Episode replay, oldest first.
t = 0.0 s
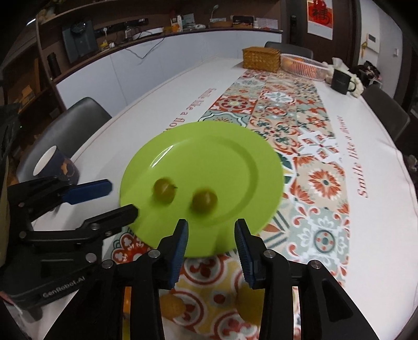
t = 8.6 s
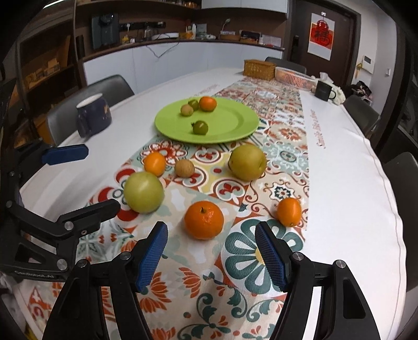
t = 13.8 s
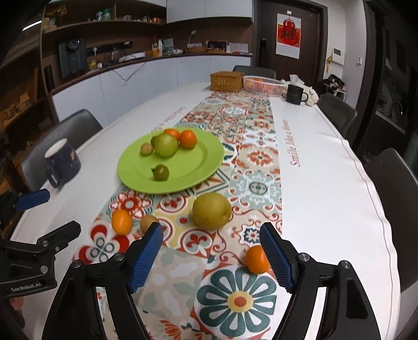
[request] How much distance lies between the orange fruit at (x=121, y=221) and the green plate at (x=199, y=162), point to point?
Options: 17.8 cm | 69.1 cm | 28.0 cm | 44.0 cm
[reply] 17.8 cm
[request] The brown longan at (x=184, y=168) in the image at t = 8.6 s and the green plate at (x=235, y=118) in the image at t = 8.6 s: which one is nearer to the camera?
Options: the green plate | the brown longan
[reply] the brown longan
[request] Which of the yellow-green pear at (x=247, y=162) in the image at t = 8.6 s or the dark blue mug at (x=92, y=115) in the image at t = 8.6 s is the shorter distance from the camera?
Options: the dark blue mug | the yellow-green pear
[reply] the yellow-green pear
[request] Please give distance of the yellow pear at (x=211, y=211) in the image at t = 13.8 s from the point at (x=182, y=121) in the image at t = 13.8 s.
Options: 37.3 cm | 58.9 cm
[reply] 37.3 cm
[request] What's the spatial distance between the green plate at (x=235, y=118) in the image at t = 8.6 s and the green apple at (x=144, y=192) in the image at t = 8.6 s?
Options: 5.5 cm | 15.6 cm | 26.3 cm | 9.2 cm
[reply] 26.3 cm
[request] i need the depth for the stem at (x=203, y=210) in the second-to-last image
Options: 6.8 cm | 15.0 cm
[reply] 15.0 cm
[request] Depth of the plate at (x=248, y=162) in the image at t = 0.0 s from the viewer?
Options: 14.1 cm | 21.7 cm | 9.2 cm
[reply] 21.7 cm
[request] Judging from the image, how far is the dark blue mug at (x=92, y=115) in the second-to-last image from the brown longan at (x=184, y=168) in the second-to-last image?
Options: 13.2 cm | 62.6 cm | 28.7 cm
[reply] 28.7 cm
